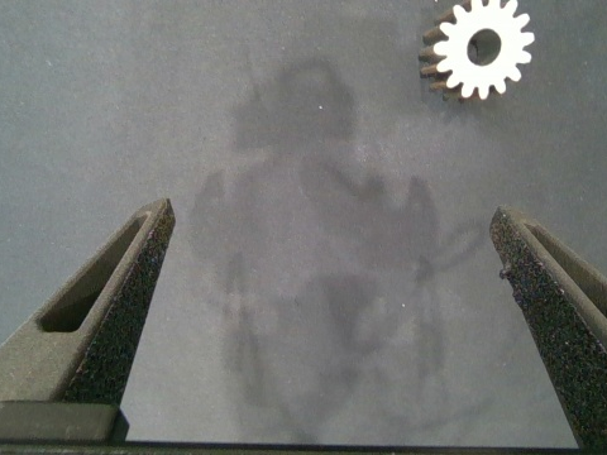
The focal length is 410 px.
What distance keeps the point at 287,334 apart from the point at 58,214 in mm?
145

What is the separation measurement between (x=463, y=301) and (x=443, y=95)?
11.7 centimetres

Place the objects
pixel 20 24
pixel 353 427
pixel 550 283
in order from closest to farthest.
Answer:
pixel 550 283 → pixel 20 24 → pixel 353 427

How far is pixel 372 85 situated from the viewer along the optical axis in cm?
20.3

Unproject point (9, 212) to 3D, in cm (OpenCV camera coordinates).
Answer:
(-16.0, -0.8, 21.9)

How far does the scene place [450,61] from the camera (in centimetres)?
17.7

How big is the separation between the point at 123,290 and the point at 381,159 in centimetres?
15.7

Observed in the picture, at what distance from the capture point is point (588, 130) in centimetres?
21.2

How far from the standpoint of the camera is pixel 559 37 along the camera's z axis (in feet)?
0.65

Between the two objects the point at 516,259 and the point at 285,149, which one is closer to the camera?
the point at 516,259

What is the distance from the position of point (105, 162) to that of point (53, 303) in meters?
0.15

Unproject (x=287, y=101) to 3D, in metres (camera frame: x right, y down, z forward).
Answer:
(-0.008, -0.063, 0.205)

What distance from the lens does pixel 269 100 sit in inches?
8.05

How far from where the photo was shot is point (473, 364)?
9.96 inches

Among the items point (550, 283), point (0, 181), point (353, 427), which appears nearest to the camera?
point (550, 283)

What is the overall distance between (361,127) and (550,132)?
9.8 cm

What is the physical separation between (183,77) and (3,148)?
10.3cm

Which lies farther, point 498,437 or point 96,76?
point 498,437

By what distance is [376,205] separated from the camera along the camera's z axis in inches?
8.74

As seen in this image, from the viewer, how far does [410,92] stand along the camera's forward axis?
0.671ft

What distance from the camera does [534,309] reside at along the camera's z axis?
10.1cm

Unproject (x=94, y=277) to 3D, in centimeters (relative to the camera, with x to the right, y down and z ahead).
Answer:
(-4.7, 1.1, 9.1)

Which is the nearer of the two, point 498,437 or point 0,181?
point 0,181
